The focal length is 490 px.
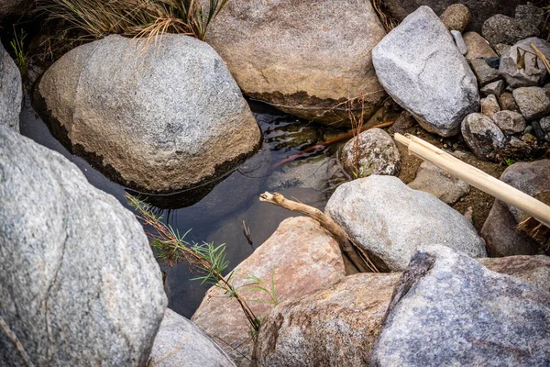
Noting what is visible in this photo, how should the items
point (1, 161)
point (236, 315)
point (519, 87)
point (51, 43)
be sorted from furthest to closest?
point (51, 43), point (519, 87), point (236, 315), point (1, 161)

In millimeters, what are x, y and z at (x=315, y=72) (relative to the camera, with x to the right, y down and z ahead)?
(388, -1059, 4691)

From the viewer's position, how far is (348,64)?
467 centimetres

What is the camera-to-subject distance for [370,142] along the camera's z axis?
444cm

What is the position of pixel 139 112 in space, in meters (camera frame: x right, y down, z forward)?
(-1.10, -0.58, 4.02)

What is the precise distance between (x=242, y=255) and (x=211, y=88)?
144 cm

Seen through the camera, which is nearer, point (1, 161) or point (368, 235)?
point (1, 161)

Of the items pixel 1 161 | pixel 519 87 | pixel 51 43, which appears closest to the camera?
pixel 1 161

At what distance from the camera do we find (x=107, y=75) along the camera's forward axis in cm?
420

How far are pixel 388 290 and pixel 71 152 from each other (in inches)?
127

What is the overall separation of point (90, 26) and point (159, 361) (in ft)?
11.7

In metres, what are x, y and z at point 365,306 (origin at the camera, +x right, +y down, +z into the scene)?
(0.41, 0.56, 2.26)

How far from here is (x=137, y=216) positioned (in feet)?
12.2

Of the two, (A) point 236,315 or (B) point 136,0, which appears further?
(B) point 136,0

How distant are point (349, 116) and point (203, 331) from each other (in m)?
2.54

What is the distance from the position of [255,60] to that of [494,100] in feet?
7.19

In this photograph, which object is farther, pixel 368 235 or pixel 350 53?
pixel 350 53

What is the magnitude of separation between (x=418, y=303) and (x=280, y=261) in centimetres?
180

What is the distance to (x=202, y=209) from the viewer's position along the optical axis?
168 inches

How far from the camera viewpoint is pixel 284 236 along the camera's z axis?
3762 mm

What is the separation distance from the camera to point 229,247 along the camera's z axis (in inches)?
161

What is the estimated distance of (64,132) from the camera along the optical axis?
14.6ft

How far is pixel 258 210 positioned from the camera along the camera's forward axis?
4344 millimetres
